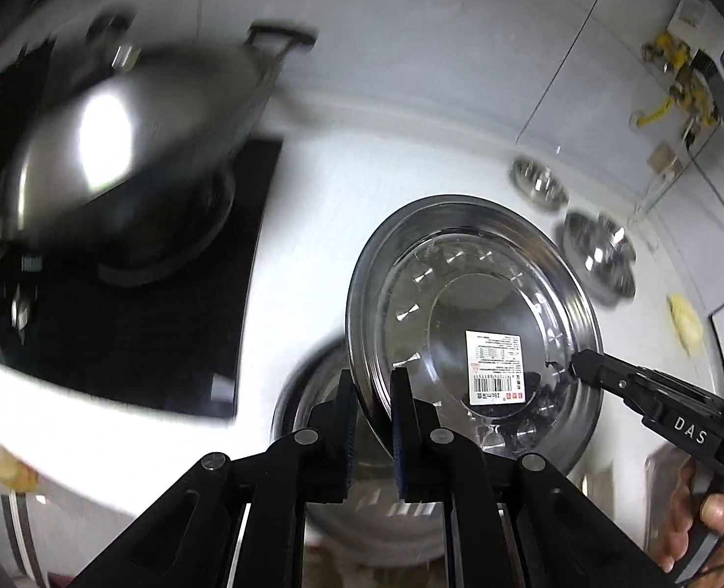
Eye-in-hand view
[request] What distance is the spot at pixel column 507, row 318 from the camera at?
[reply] Around 15.6 centimetres.
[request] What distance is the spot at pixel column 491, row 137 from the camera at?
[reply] Around 46.2 centimetres.
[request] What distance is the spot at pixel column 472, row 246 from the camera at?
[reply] Around 16.6 centimetres.
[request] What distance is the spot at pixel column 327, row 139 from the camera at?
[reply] Around 38.8 centimetres.
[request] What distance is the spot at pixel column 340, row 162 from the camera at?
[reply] Around 36.6 centimetres.
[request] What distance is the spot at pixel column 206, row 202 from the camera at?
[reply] Around 27.9 centimetres.
